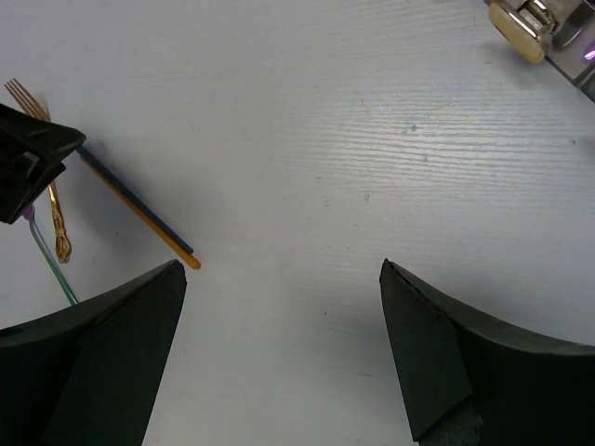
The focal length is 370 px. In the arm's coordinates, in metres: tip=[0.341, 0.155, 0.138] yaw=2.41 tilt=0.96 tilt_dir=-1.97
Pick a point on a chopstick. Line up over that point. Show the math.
Chopstick: pixel (155, 223)
Spot straight below the gripper: (363, 251)
Offset right in the image ≈ -0.197 m
Offset up in the image ≈ 0.020 m
Image right, in the arm's axes = (cos(yaw), sin(yaw)) = (cos(2.41), sin(2.41)) = (-0.744, 0.668)
Image up, in the arm's axes = (-sin(yaw), cos(yaw)) = (-0.668, -0.744)
Move = offset right × image right + offset up × image up = -0.197 × (-0.744, 0.668) + 0.020 × (-0.668, -0.744) = (0.133, -0.146) m
Target = tip + move = (0.341, 0.155) + (0.133, -0.146) = (0.474, 0.009) m
Length of the move = √(0.133² + (-0.146)²) = 0.197 m
Lined up before moving (within 0.02 m)? 0.197 ≥ 0.02, so no
